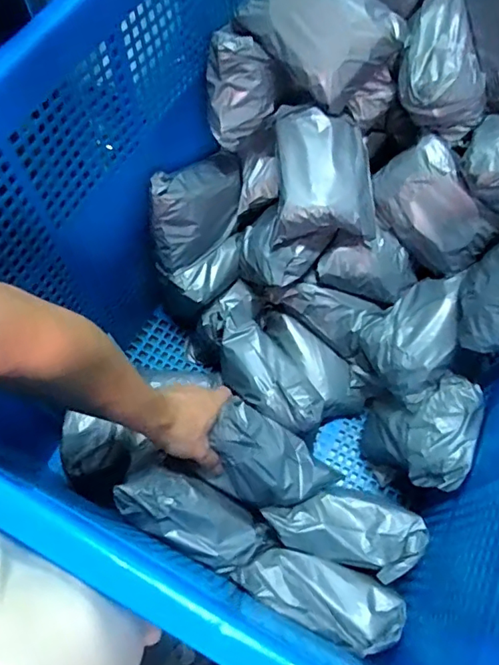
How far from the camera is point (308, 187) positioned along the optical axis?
25.13 inches

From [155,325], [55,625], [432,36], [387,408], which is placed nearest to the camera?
[55,625]

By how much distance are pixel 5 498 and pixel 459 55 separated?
629 millimetres

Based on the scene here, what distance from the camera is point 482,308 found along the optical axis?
1.920 feet

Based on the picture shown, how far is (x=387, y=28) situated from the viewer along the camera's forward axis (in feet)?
1.99

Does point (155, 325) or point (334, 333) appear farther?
point (155, 325)

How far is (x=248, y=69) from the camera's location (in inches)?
25.05

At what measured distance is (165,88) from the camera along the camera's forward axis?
607 millimetres

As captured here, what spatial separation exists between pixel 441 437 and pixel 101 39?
22.12 inches

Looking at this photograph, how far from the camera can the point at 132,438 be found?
26.88 inches

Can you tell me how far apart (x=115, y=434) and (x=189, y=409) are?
0.15m

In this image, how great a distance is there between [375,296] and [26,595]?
0.58 meters

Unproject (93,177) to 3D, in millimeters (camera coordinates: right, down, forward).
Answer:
(-171, -170, 565)

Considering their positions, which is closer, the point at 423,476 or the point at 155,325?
the point at 423,476

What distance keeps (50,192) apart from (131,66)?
159 millimetres

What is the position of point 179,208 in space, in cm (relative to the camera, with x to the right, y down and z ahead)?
(-9.0, -15.8, 65.9)

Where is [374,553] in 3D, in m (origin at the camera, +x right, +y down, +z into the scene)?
(0.152, 0.268, 0.623)

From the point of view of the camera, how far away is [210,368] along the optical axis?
32.46 inches

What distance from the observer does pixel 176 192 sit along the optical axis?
2.136 feet

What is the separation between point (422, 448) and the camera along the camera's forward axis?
62.8cm

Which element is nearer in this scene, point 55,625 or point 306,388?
point 55,625

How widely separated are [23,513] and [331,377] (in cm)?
54.3

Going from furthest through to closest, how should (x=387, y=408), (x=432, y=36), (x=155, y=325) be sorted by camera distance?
(x=155, y=325), (x=387, y=408), (x=432, y=36)
